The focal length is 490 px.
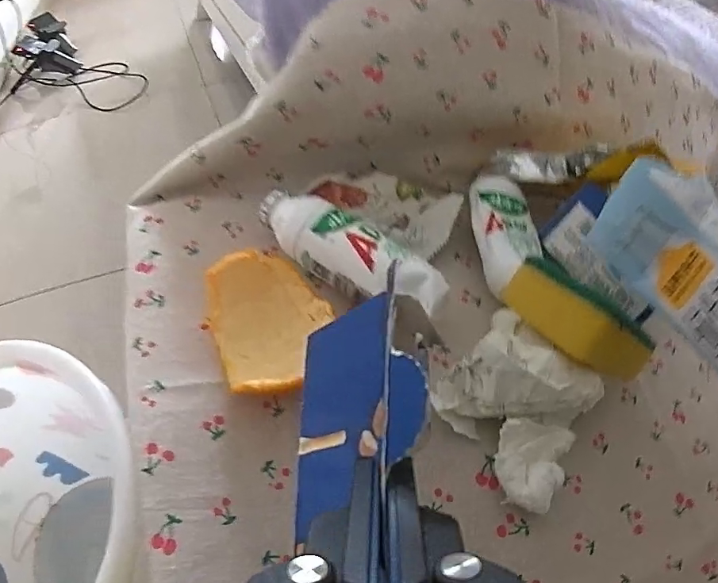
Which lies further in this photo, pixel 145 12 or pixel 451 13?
pixel 145 12

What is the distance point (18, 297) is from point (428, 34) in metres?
0.686

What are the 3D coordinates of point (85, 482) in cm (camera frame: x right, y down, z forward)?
(-24.0, 15.7, 35.1)

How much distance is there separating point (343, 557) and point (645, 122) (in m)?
0.398

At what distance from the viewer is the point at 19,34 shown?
109.6cm

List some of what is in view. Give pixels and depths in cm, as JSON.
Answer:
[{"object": "flattened blue carton", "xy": [351, 398], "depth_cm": 13.8}]

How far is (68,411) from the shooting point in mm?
272

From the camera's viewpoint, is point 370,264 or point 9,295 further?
point 9,295

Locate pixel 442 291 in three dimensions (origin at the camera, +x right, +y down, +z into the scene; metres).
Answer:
(0.043, 0.000, 0.249)

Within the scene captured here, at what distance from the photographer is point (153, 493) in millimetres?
187

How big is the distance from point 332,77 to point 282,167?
7.6 cm

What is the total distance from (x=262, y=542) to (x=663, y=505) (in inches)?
8.62

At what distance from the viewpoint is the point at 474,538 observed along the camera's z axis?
0.198m

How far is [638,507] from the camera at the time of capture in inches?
8.50

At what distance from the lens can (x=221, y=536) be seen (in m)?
0.181

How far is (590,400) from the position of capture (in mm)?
216

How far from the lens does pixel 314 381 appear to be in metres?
0.155
